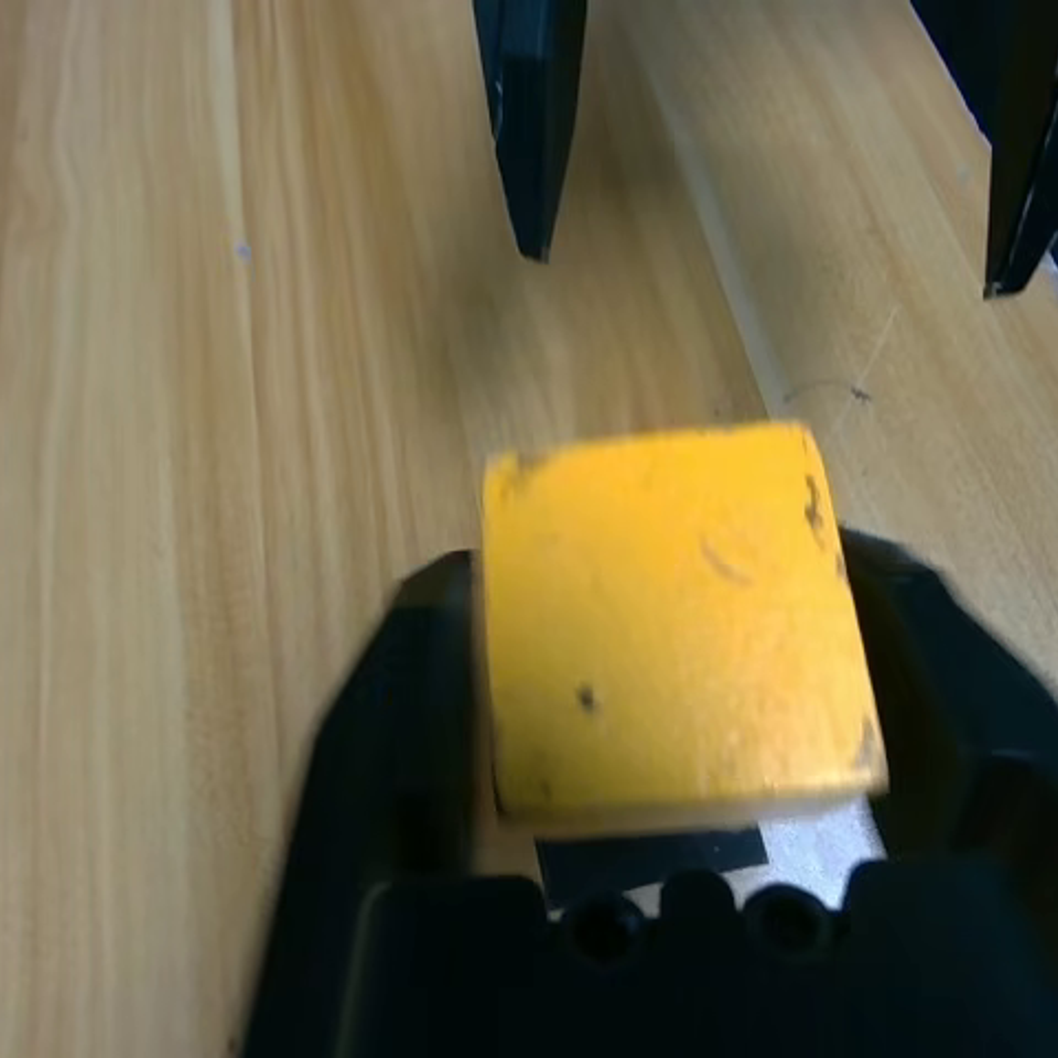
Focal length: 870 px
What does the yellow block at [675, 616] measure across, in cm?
4.1 centimeters.

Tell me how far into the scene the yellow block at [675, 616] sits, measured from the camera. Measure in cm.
9.8 centimeters.

